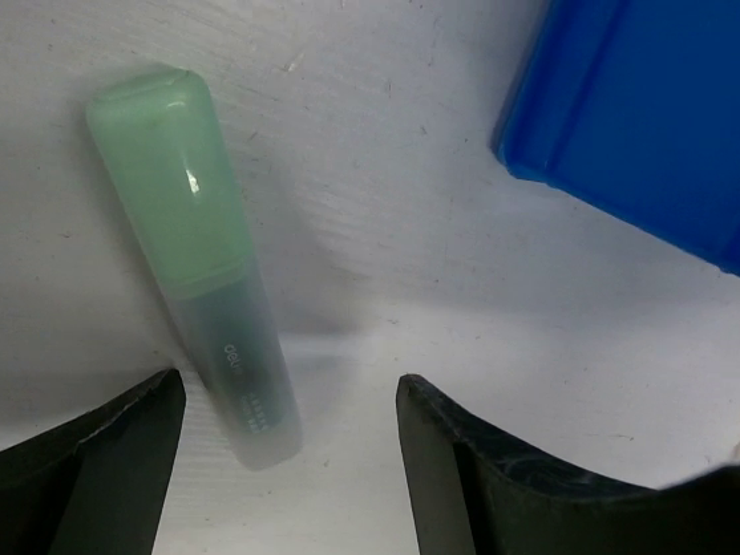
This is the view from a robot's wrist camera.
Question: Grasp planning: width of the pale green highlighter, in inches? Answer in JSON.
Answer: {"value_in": 1.0}

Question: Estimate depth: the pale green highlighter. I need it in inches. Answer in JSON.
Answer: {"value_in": 4.6}

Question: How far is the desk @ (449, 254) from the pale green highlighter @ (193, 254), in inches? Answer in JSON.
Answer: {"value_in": 3.3}

